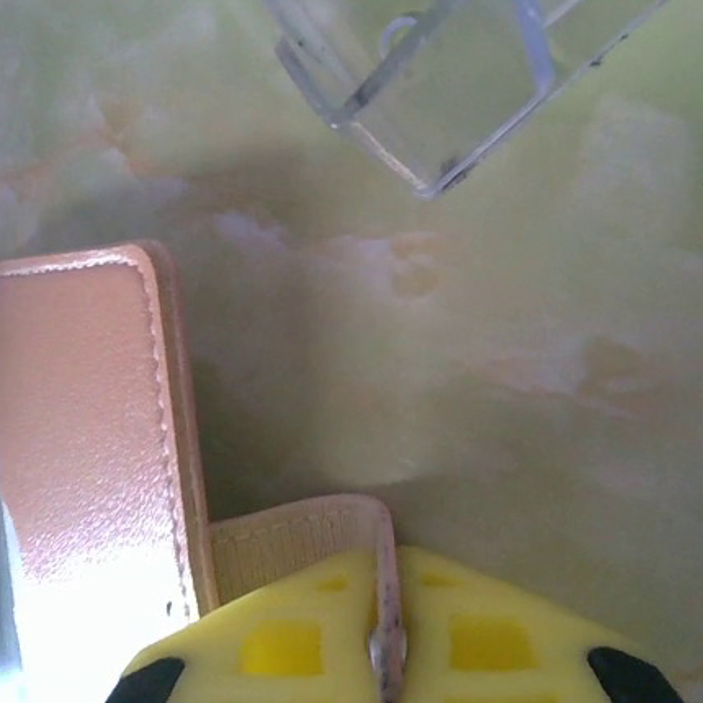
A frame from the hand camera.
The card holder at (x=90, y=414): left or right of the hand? left
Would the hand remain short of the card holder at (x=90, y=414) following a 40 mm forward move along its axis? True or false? false
